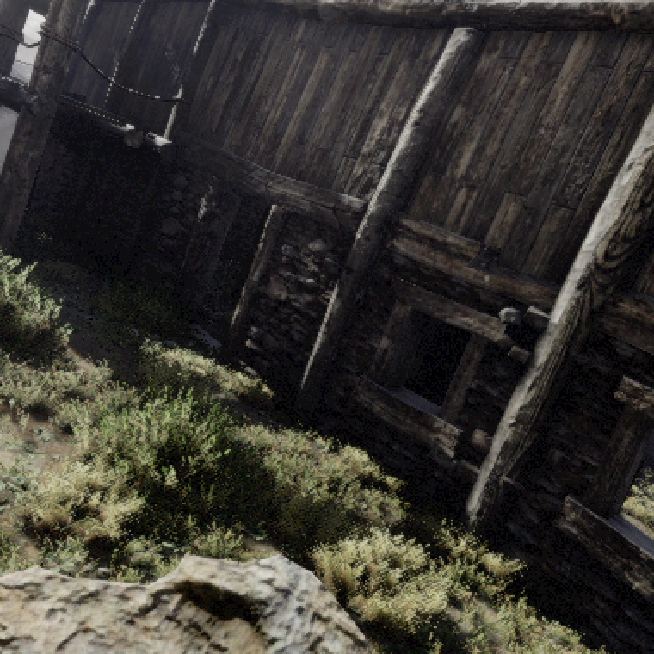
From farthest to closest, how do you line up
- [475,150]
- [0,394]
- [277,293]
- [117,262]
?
1. [117,262]
2. [277,293]
3. [475,150]
4. [0,394]

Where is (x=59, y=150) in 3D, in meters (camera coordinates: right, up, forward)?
(-5.82, 3.78, 12.12)

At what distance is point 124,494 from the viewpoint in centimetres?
373

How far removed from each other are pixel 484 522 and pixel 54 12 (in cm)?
830

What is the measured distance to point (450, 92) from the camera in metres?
6.13

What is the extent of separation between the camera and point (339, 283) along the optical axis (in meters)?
6.49

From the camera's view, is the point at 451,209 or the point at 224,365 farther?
the point at 224,365

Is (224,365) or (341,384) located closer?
(341,384)

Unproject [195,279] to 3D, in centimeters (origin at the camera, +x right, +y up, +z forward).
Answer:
(-205, 70, 856)

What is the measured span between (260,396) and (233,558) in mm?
2997

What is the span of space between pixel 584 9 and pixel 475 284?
8.68 feet

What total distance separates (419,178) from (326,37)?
2786 millimetres

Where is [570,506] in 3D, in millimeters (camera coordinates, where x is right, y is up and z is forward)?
(2063, -1540, 4626)

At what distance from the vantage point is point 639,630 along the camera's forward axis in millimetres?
4243

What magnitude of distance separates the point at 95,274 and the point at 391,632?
25.7 feet

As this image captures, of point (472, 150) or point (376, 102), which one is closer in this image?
point (472, 150)

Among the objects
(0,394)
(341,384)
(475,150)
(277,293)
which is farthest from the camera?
(277,293)

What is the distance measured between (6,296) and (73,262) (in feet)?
9.85

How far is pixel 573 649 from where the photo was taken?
168 inches

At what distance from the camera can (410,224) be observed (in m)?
6.12

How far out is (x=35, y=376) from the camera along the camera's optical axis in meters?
4.96

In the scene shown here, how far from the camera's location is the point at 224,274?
1398 cm

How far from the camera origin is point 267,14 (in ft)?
27.6
